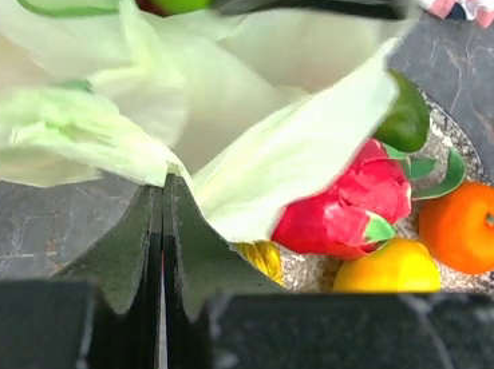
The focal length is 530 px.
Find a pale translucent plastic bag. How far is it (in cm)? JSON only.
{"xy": [283, 125], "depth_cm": 17.6}
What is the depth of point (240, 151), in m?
0.169
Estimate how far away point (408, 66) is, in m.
0.498
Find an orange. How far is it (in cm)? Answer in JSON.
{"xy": [470, 229], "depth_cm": 40.4}
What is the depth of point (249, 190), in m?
0.173
